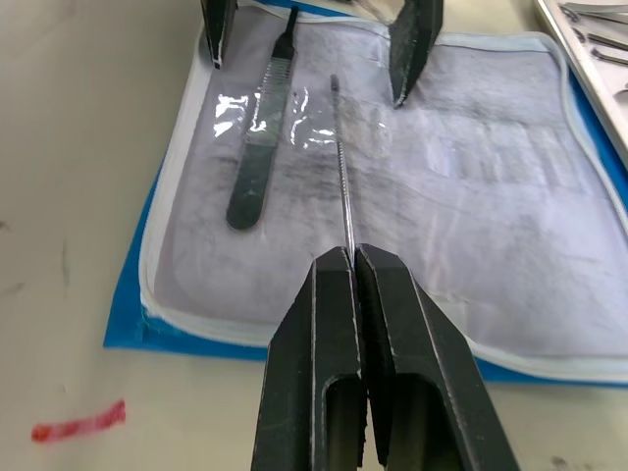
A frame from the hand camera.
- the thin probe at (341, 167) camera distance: 0.139 m.
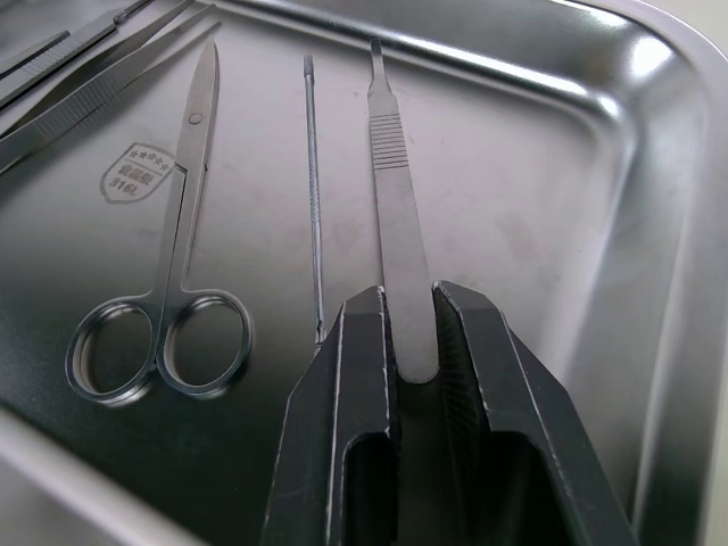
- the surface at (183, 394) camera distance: 0.100 m.
